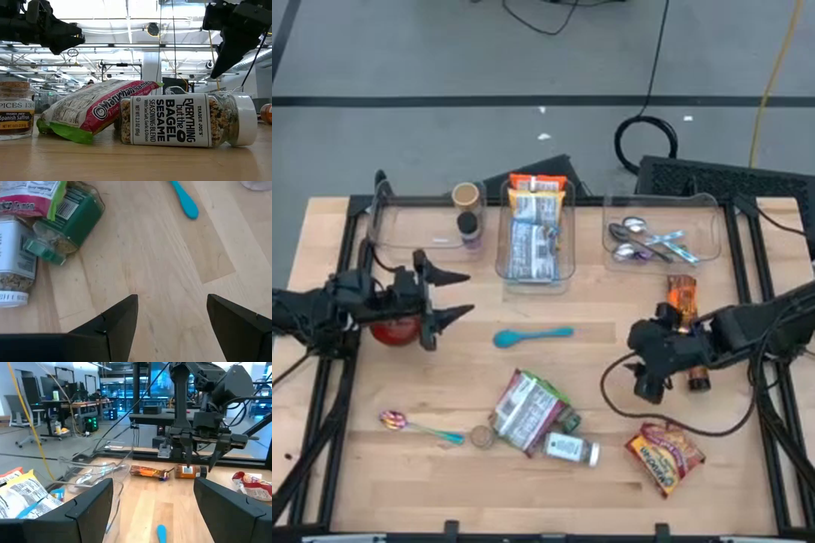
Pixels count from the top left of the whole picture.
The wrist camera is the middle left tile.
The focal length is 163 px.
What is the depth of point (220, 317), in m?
0.087
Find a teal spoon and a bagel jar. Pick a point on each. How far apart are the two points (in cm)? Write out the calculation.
Teal spoon: at (184, 199), depth ≈ 23.0 cm
Bagel jar: at (10, 261), depth ≈ 18.0 cm
Gap across the image ≈ 22.2 cm
Depth gap = 23.0 − 18.0 = 5.0 cm
Straight-line distance = √(gap across the image² + depth gap²) = √(22.2² + 5.0²) = 22.8 cm
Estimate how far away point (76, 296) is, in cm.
20.8
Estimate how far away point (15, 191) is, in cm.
17.5
